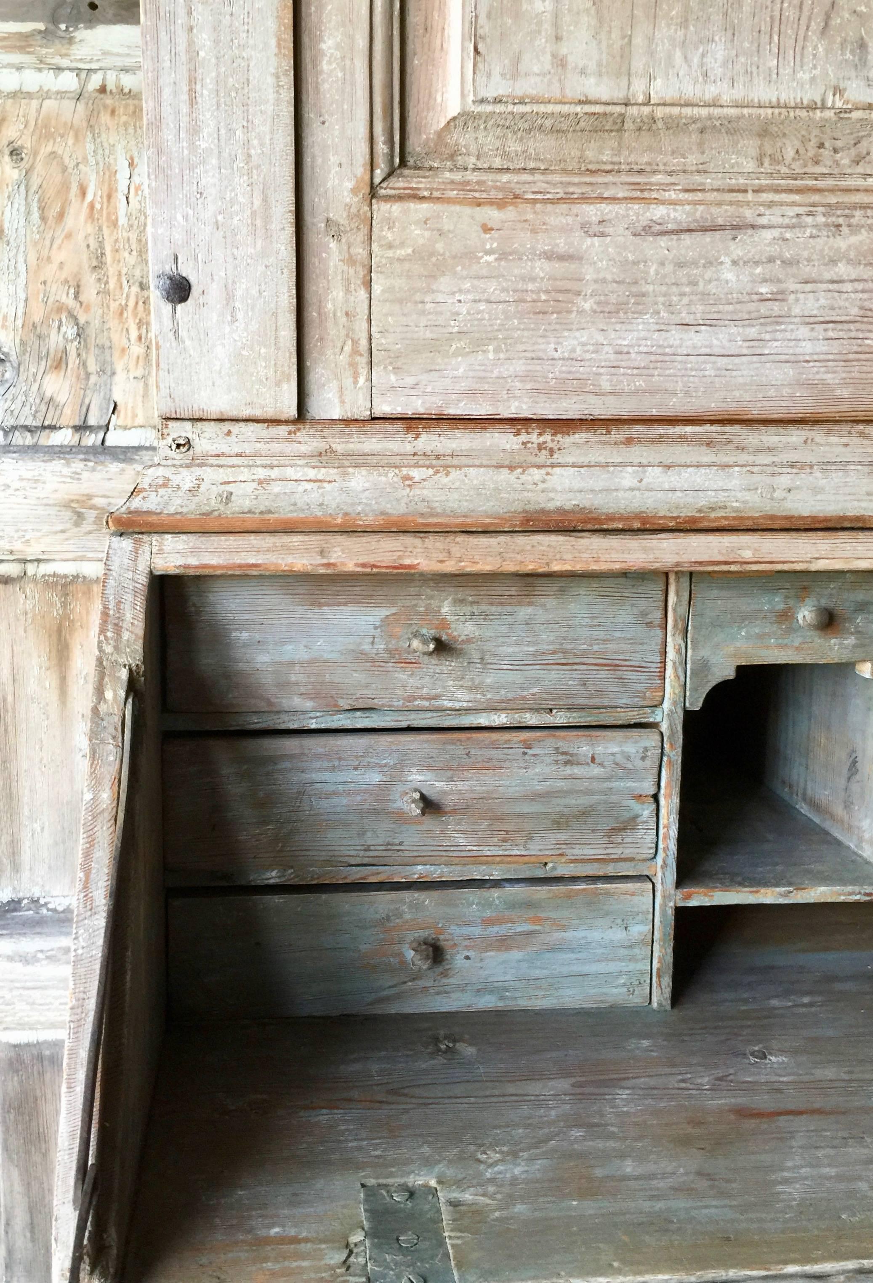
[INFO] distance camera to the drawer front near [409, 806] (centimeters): 97
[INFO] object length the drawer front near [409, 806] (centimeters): 29
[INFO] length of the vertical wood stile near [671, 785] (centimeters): 26
